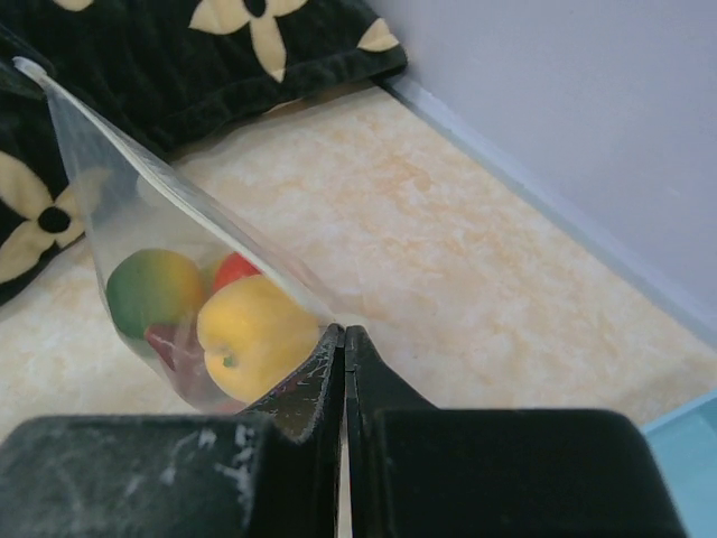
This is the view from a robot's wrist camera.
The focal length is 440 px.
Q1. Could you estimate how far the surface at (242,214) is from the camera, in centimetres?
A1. 52.0 cm

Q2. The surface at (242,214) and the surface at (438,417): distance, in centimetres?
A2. 51.3 cm

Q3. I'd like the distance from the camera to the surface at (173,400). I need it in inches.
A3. 15.7 in

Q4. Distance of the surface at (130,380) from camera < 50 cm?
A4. yes

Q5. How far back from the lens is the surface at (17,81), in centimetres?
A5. 23.9 cm

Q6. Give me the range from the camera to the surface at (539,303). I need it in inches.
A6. 18.1 in

